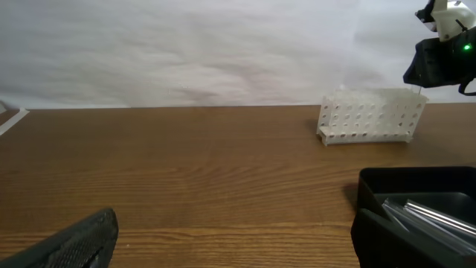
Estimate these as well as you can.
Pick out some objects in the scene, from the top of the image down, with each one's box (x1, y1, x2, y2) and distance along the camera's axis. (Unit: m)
1. white perforated rack: [318, 89, 428, 145], 0.447 m
2. clear plastic tube: [404, 200, 476, 244], 0.314 m

